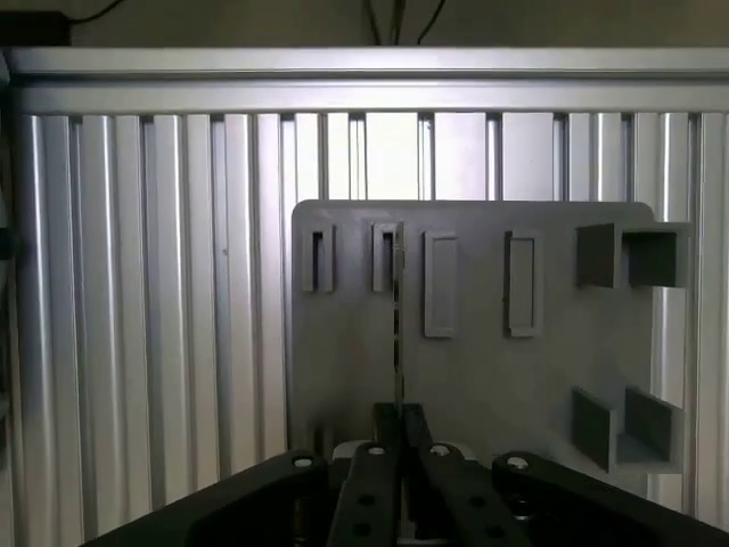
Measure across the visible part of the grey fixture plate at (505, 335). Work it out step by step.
Real size ≈ 20.8 cm
Opposite edges: (293, 337), (650, 348)
Apparent size = sqrt((650 - 293)^2 + (348 - 337)^2) = 357 px
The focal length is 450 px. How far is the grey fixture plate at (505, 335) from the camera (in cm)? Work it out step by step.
Depth = focal length * real size / apparent size = 450 * 20.8 / 357 = 26.2 cm
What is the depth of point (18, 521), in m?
0.26
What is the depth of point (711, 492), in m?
0.27
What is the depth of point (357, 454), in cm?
10.9
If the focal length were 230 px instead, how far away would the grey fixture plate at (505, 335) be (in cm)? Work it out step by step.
Depth = focal length * real size / apparent size = 230 * 20.8 / 357 = 13.4 cm
